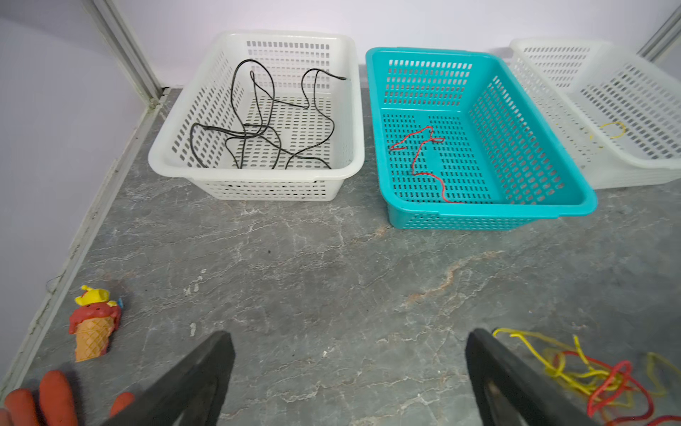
> Give the 3D distance separating the spot at pixel x=592, y=127 and the spot at pixel x=372, y=80. (Unit: centimeters) Format: JSON
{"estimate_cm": 33.7}
> distance camera the spot at pixel x=372, y=80
(Unit: centimeters) Format: JSON
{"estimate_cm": 39.4}
> What's the depth to the spot at pixel x=592, y=127? (Unit: centimeters) Format: JSON
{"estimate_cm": 35.6}
> Depth of the spot at pixel x=137, y=158 from the viewer? (Unit: centimeters) Format: JSON
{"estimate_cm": 42.3}
> From the camera, how far is the spot at pixel x=209, y=240? (Unit: centimeters) Format: JSON
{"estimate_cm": 34.8}
